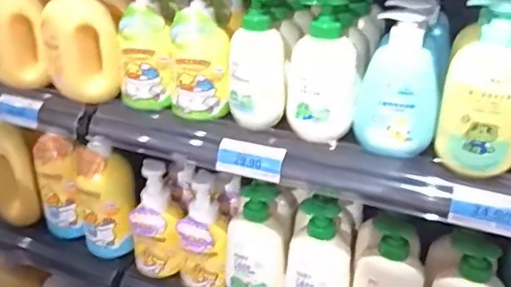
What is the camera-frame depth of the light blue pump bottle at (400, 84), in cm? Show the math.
Edge pixels: (415, 13), (387, 156)
Physical size across the view ≈ 15.3 cm
Apparent size = √((415 − 387)² + (156 − 13)²) = 146 px
Focal length ≈ 520 px
Depth = focal length × physical size / apparent size = 520 × 15.3 / 146 = 54.5 cm
